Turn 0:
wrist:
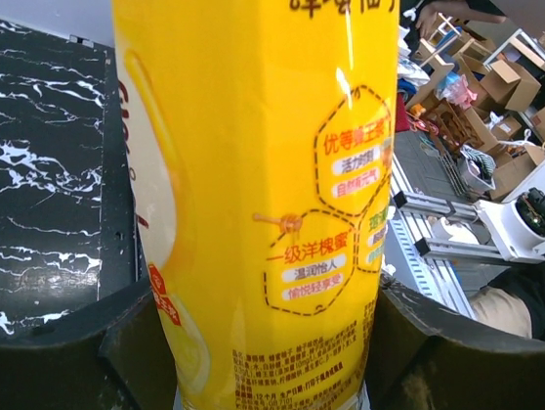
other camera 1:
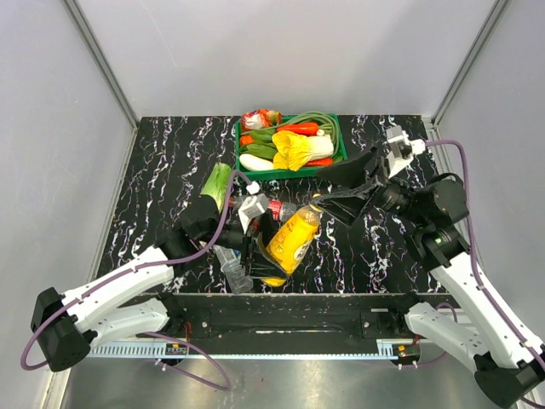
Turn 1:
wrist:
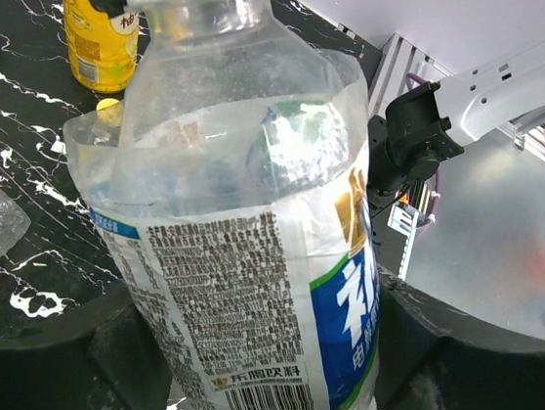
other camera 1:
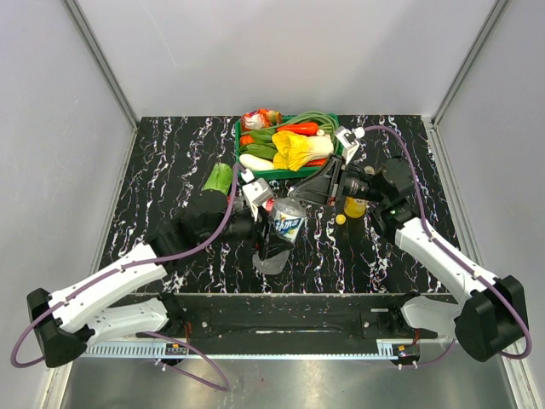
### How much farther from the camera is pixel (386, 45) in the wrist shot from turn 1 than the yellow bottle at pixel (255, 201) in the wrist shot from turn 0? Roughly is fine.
25 inches

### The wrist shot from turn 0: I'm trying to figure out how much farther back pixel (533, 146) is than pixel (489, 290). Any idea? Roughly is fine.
82 inches

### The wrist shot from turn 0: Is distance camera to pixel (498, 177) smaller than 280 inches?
yes

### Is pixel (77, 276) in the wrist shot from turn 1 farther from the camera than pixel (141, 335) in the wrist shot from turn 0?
yes

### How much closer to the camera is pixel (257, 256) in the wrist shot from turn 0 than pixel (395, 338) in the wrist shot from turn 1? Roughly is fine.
1 inch

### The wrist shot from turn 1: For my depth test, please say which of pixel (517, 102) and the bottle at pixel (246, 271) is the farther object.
pixel (517, 102)

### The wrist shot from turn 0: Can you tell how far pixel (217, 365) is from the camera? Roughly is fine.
3 inches

